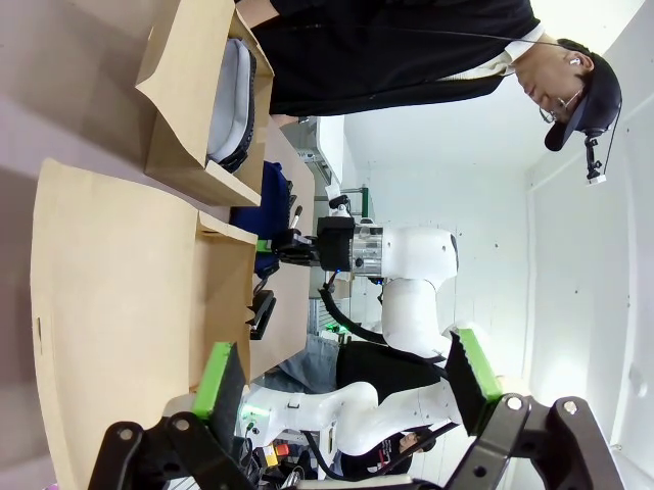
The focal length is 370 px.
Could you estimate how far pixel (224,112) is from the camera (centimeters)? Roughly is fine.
Pixel (224,112) sits about 46 cm away.
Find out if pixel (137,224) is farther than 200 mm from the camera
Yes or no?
Yes.
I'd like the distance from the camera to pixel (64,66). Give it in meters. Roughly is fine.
It's 0.26 m away.
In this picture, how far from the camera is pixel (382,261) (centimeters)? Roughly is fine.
Somewhere near 59 cm.
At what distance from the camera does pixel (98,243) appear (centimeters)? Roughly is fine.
The camera is 25 cm from pixel (98,243).
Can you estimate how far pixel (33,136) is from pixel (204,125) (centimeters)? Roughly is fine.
Around 19 cm, point to point.
